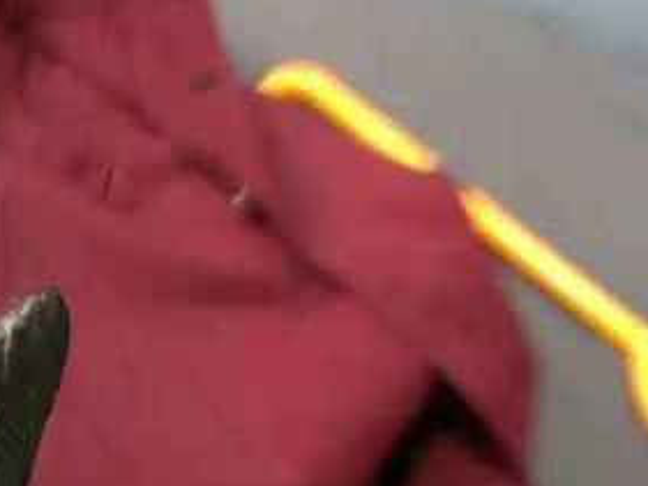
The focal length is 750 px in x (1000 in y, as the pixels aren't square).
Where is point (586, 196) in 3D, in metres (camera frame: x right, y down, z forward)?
(0.138, -0.018, 0.395)

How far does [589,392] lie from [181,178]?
0.184 m

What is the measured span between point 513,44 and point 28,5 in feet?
0.938

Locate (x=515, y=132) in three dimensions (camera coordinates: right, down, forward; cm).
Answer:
(10.7, -4.6, 42.3)

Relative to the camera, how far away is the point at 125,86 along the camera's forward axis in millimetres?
335

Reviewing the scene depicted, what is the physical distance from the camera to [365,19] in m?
0.481

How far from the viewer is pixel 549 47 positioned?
0.481 m

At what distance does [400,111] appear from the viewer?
42.4 centimetres

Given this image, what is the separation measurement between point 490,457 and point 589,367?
8.3cm

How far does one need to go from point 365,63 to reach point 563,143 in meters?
0.119

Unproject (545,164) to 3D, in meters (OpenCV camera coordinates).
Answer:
(0.119, -0.031, 0.408)

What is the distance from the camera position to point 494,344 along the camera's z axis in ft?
0.904

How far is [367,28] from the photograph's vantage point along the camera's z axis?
18.64 inches

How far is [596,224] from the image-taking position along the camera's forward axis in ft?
1.253

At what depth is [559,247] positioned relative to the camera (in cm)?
36.9

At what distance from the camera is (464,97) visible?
1.442 ft
